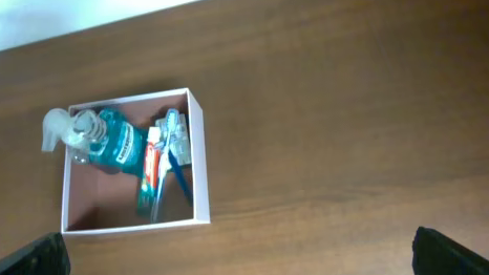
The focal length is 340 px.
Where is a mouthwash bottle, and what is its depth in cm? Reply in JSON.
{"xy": [106, 143], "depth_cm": 44.9}
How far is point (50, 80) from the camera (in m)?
0.661
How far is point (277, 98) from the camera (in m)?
0.577
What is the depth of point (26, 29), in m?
0.673
